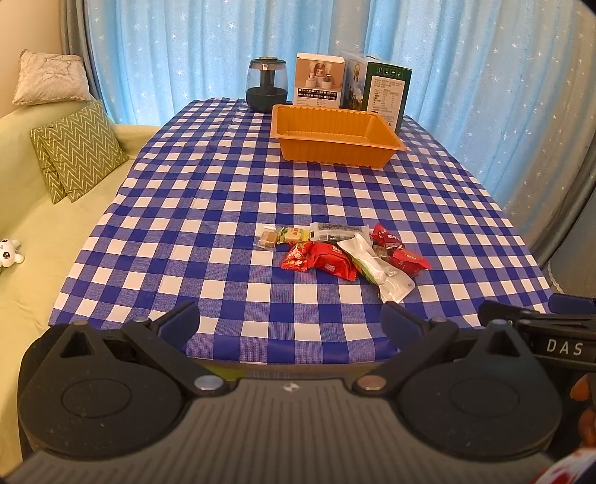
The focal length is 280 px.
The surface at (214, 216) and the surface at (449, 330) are 39.2cm apart.
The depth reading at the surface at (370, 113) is 64.1cm.
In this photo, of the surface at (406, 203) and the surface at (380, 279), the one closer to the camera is the surface at (380, 279).
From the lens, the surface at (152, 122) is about 124.5cm away.
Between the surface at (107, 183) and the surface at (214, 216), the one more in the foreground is the surface at (214, 216).
